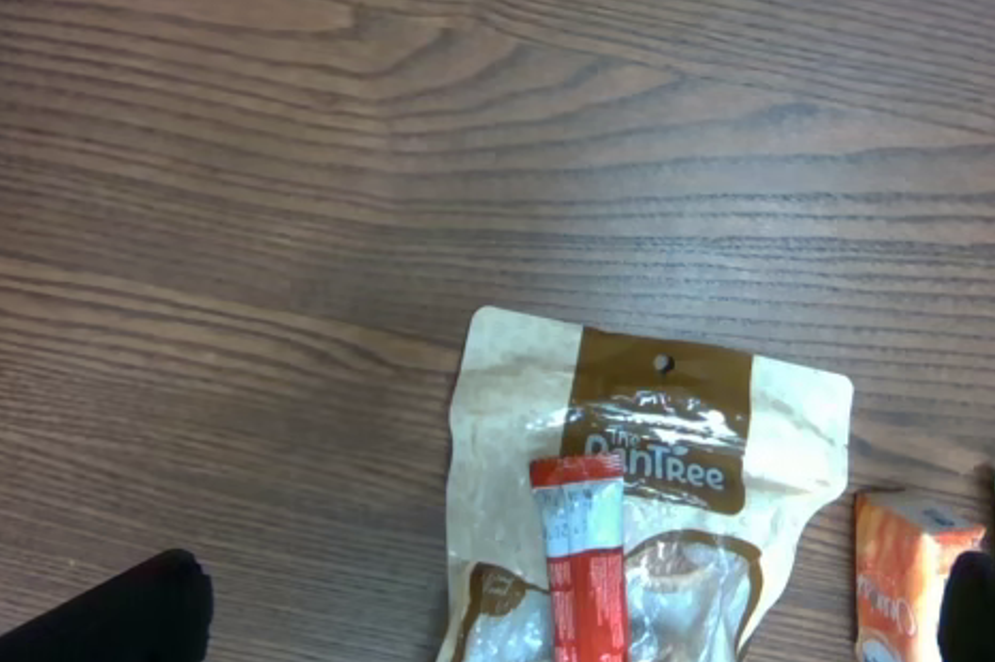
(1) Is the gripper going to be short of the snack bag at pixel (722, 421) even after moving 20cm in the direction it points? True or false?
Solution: False
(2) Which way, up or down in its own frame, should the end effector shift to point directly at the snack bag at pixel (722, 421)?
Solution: It's down.
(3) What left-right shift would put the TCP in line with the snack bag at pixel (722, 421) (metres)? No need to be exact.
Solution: Maybe 0.06m right.
